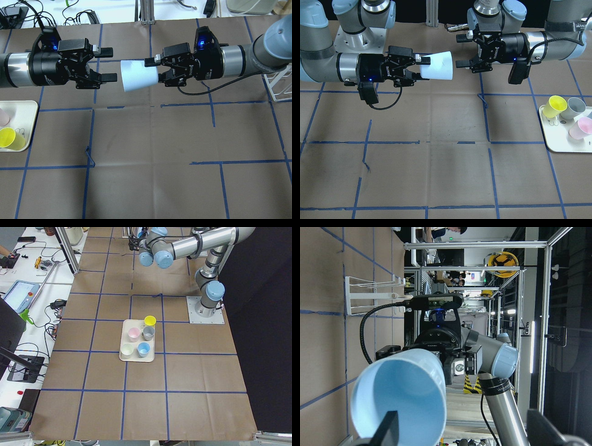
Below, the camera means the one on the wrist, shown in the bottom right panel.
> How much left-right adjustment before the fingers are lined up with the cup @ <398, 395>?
Estimate: 6.3 cm left.
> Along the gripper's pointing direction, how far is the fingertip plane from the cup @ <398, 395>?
Something like 5.7 cm.
